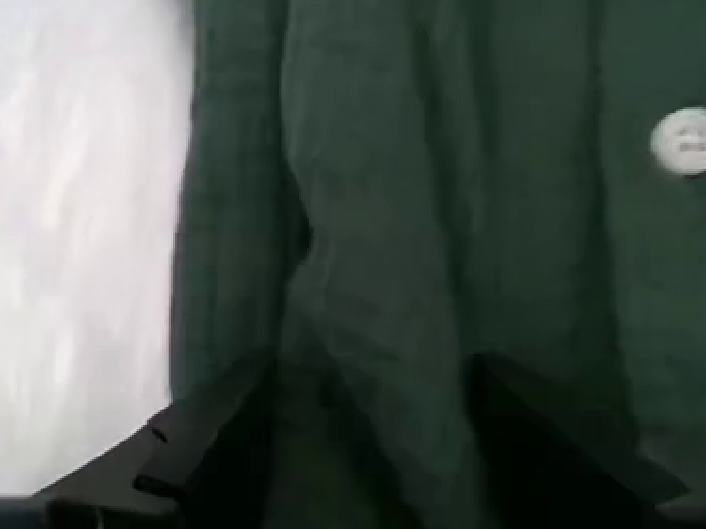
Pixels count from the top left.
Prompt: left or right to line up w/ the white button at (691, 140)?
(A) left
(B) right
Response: B

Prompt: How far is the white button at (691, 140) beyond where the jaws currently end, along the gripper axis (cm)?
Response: 1.3 centimetres

